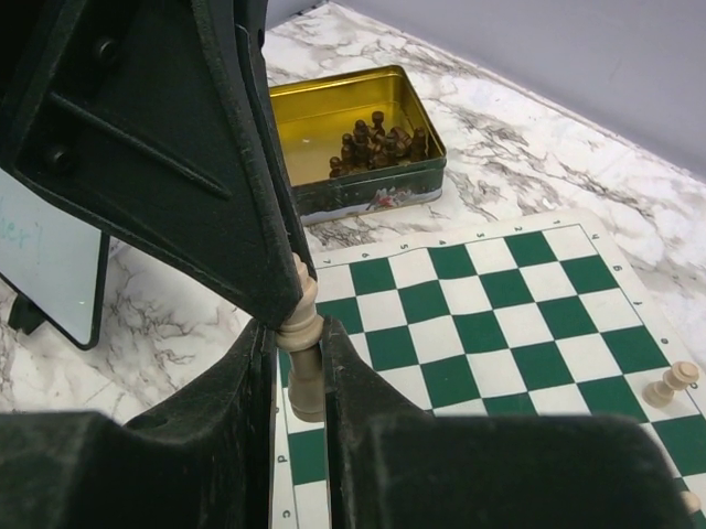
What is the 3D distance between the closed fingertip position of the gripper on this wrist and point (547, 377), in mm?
290

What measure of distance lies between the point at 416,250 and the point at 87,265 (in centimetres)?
28.2

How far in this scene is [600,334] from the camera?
39.8cm

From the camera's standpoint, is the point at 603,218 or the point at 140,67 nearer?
the point at 140,67

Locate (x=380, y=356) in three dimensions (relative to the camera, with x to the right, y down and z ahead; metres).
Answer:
(0.021, 0.075, 0.392)

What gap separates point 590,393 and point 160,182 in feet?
1.167

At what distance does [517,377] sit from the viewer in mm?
378

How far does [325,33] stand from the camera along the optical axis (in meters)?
0.715

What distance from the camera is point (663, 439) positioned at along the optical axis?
1.139 ft

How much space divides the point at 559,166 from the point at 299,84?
0.298 m

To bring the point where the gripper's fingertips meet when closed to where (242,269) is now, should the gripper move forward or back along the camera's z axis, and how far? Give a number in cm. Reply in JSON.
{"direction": "back", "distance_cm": 2.3}

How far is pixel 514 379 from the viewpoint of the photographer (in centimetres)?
37.7

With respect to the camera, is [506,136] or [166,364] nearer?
[166,364]

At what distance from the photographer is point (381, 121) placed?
53.4cm

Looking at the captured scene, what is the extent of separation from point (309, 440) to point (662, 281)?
0.328m

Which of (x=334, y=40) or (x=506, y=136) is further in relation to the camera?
(x=334, y=40)

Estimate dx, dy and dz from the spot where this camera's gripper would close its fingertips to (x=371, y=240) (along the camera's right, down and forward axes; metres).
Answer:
(0.033, -0.043, 0.320)

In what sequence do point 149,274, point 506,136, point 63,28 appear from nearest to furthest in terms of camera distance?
1. point 63,28
2. point 149,274
3. point 506,136

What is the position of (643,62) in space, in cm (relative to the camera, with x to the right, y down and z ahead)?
(28.7, -20.1, 49.4)

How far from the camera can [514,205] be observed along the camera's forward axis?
19.23 inches

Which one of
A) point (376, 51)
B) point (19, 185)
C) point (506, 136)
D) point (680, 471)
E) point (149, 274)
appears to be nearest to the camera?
point (680, 471)

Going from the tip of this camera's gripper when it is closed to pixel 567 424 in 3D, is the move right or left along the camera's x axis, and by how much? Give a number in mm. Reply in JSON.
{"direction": "right", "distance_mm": 32}

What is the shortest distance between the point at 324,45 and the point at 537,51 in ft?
0.952

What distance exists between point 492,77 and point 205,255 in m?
0.593

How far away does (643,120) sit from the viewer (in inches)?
20.66

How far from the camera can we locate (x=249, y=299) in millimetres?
127

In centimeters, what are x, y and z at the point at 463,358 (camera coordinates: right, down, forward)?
(8.7, 7.5, 38.8)
